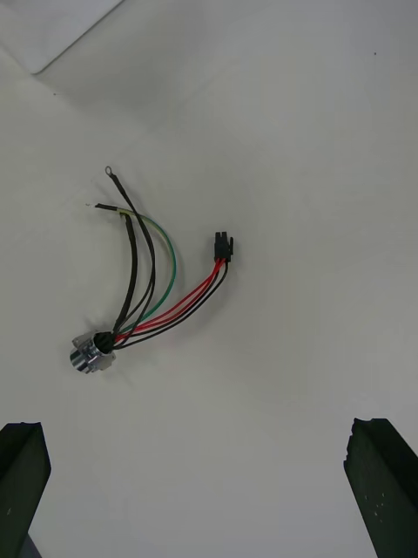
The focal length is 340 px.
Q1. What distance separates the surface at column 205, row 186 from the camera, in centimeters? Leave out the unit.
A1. 31.1

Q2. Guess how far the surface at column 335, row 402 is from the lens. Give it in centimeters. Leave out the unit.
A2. 27.1

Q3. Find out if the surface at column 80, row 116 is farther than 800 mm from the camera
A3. no

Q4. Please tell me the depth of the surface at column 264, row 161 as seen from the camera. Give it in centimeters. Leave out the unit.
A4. 30.7

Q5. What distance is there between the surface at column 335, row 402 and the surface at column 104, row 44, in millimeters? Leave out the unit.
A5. 403

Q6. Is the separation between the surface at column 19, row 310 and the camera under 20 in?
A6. yes

